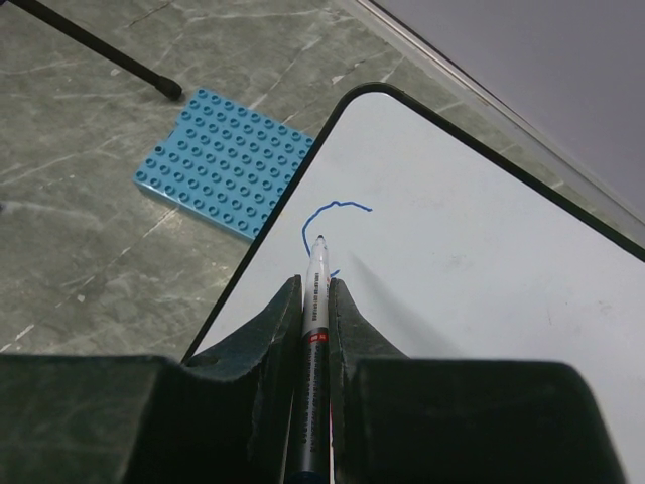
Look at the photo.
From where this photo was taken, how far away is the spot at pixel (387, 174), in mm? I'd estimate 228 mm.
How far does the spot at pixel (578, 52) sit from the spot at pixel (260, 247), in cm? I'd say 37.3 cm.
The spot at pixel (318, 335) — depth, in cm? 11.7 cm from the camera.
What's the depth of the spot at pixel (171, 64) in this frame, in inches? Roughly 17.9 in from the viewpoint.
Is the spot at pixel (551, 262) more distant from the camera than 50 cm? No
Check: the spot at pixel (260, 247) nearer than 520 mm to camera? Yes
